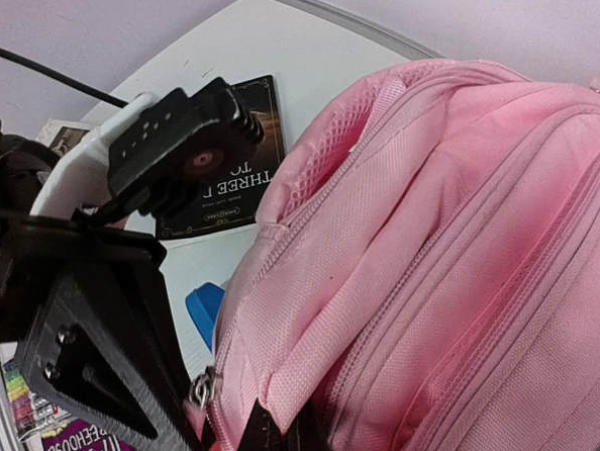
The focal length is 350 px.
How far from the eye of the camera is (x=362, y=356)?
9.1 centimetres

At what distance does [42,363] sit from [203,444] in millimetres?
71

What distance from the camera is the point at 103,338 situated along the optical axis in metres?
0.10

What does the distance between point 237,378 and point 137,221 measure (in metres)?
0.34

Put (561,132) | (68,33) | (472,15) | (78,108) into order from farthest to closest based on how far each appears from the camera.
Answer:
(78,108)
(68,33)
(472,15)
(561,132)

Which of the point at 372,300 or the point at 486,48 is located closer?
the point at 372,300

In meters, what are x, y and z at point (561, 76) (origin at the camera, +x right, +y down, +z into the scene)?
(0.280, -0.160, 0.276)

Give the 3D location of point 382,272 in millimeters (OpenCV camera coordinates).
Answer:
(24, 13, 97)

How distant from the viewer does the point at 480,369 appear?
0.318 ft

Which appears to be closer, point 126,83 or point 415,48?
point 415,48

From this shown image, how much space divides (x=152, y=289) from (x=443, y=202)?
4.53 inches

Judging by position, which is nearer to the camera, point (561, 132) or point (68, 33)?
point (561, 132)

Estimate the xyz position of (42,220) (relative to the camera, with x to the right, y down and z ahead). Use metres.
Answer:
(-0.095, -0.002, 0.104)

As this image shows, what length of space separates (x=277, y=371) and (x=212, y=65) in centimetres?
49.8

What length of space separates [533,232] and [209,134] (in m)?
0.12

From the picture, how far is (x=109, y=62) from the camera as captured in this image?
50.1 cm

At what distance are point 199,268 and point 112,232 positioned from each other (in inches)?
7.93

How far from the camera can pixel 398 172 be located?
107 mm

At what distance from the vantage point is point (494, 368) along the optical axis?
9.6cm

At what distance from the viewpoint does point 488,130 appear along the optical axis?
0.12 meters

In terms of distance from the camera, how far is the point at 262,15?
0.51 meters

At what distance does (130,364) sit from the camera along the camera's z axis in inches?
3.96

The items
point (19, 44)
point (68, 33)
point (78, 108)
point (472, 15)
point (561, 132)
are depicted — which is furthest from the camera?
point (78, 108)
